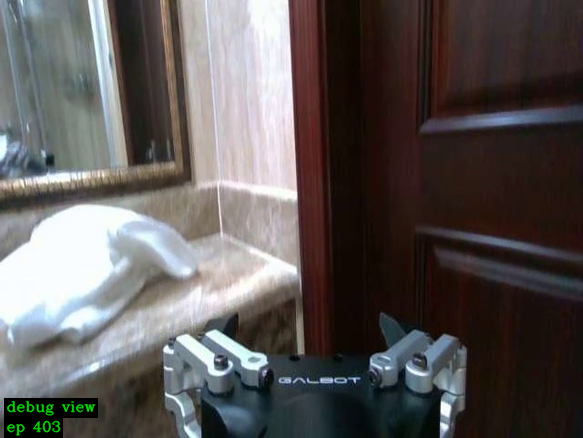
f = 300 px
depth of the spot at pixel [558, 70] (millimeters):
363
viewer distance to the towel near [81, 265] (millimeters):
491
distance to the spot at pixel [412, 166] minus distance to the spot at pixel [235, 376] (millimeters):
394
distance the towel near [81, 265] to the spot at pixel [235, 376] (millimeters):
492
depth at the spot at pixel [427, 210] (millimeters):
512
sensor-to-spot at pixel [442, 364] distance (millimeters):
132
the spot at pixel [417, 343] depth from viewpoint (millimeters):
140
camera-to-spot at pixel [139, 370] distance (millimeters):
439
